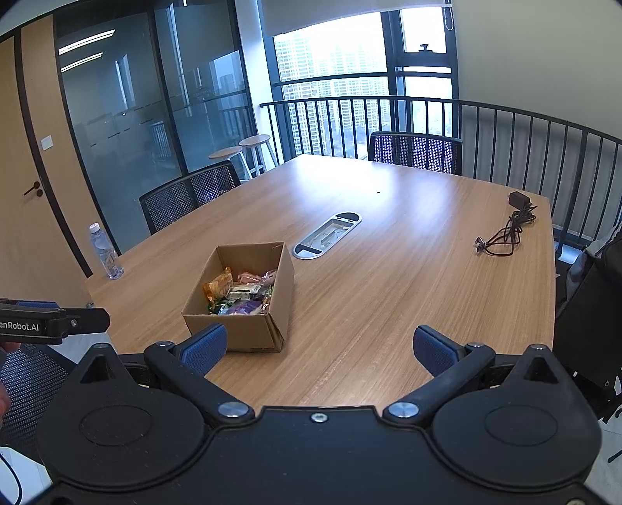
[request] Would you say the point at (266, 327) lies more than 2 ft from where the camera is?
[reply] No
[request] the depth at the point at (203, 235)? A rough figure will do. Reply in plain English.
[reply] I'd say 3 ft.
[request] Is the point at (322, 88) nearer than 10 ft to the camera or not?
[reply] Yes
